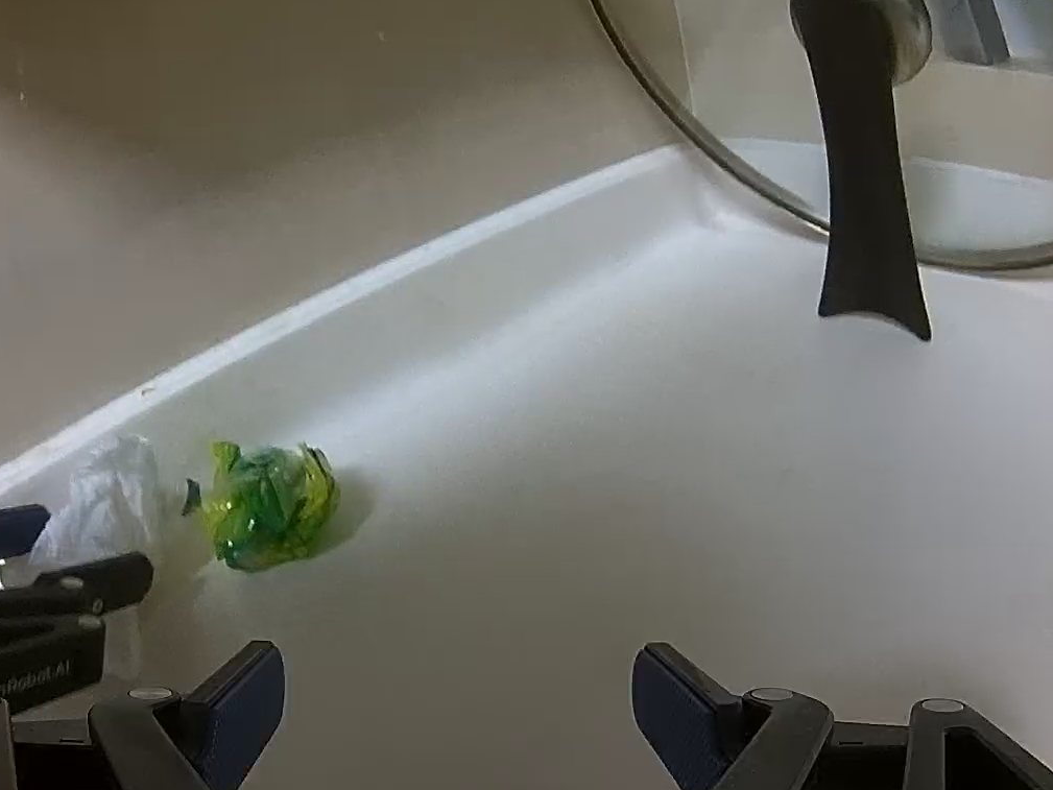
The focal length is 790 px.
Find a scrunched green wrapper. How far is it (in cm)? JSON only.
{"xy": [265, 507], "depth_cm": 28.1}
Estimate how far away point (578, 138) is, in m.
0.421
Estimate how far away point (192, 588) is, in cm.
29.5
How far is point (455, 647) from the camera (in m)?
0.239
